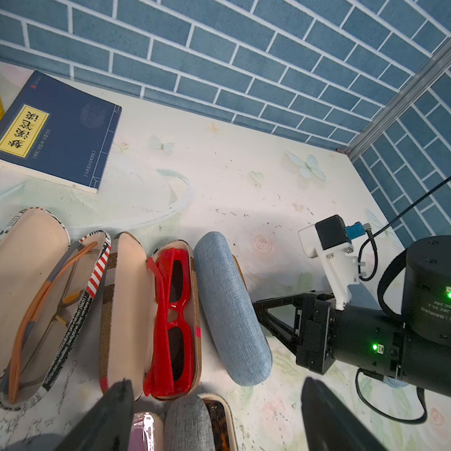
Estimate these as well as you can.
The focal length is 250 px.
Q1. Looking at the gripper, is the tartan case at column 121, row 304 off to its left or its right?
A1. left

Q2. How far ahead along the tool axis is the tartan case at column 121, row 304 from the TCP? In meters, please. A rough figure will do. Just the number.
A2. 0.13

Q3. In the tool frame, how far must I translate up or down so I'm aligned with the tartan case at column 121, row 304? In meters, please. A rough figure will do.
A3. 0.07 down

